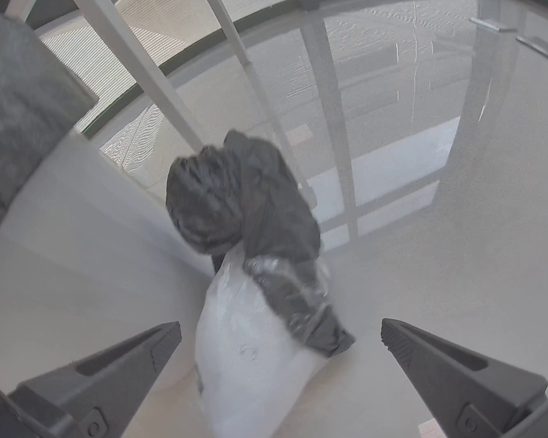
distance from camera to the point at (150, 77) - 21.1 cm
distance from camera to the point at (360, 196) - 18.6 cm
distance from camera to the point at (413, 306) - 12.6 cm
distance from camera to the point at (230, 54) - 62.7 cm
